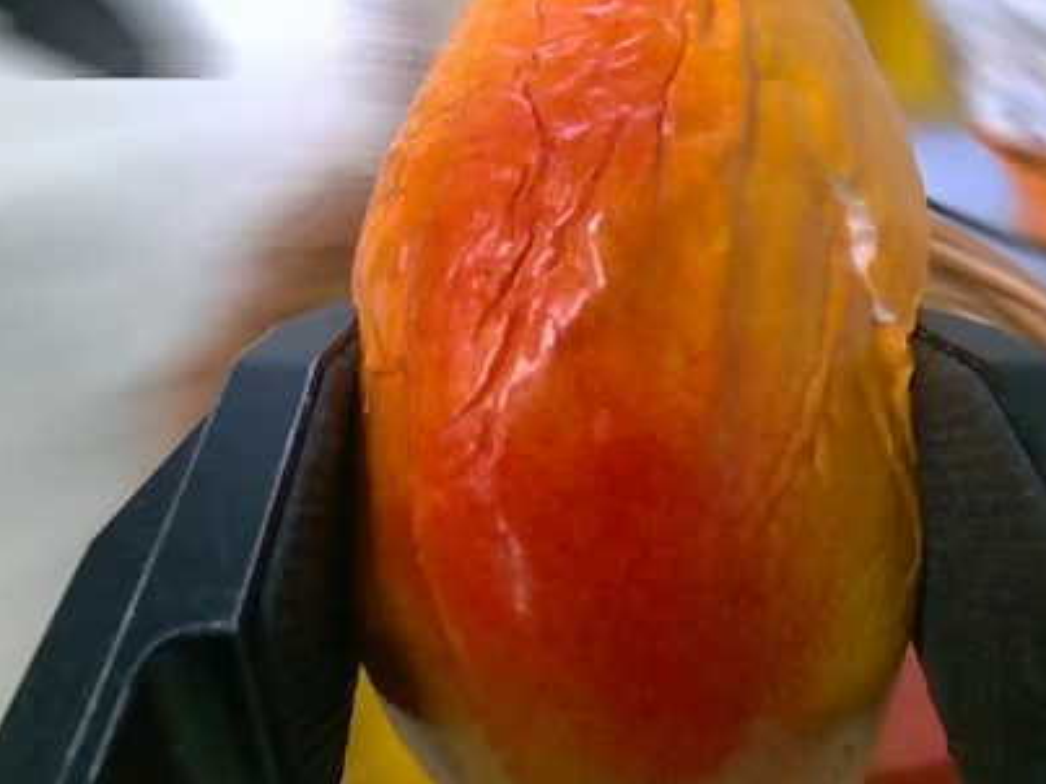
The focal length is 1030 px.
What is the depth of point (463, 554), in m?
0.067
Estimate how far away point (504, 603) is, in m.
0.067
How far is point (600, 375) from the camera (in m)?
0.067
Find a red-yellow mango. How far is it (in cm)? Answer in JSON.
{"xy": [639, 367], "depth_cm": 6.7}
